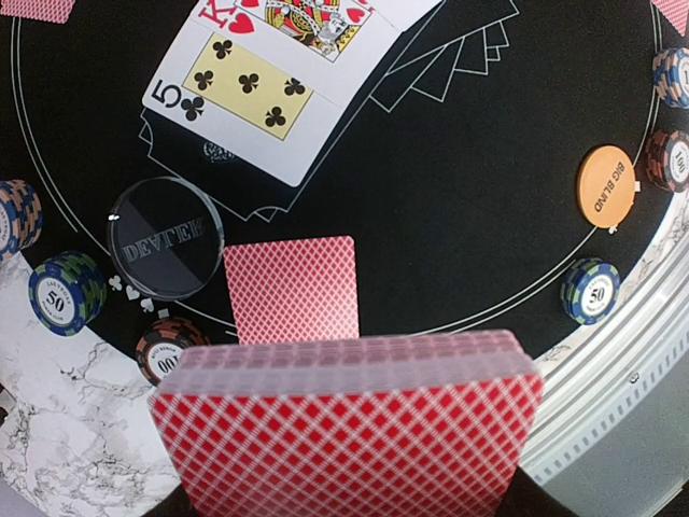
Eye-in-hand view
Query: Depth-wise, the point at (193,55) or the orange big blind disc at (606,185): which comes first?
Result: the point at (193,55)
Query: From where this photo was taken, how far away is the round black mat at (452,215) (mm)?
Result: approximately 173 mm
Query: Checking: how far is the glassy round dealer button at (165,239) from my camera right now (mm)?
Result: approximately 155 mm
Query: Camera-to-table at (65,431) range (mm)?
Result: approximately 199 mm
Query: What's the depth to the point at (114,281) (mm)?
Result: approximately 166 mm
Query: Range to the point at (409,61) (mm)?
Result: approximately 148 mm
